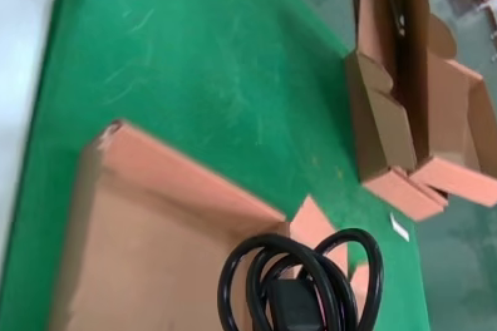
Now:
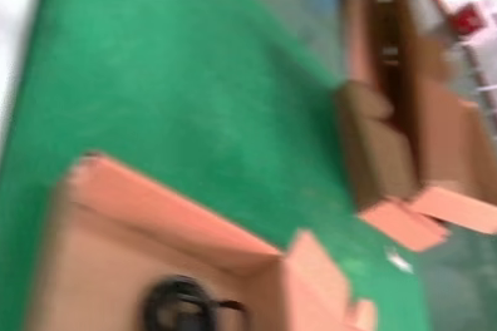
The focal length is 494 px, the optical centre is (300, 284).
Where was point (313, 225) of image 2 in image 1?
[317, 192]
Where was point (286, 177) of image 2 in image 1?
[294, 145]
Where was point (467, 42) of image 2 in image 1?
[489, 3]
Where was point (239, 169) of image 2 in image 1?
[248, 137]
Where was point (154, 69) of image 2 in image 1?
[171, 38]
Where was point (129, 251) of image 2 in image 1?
[147, 212]
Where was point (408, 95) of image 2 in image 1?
[414, 68]
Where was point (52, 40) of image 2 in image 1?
[76, 10]
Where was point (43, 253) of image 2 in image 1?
[72, 212]
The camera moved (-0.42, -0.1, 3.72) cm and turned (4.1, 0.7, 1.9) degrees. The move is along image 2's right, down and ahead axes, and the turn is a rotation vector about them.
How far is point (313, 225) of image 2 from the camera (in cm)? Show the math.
Same point in image 1: (317, 192)
Lens distortion: small
Corrected for the turn = (317, 192) rotated by (-4.1, -0.7, -1.9) degrees = (308, 228)
Shift in x = 308 - 313 = -5 px, too small to triangulate
Depth ~ 59.0 cm
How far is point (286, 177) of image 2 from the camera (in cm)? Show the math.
Same point in image 1: (294, 145)
Lens distortion: small
Corrected for the turn = (294, 145) rotated by (-4.1, -0.7, -1.9) degrees = (284, 183)
Shift in y = 183 - 177 = 6 px, too small to triangulate
Depth ~ 58.8 cm
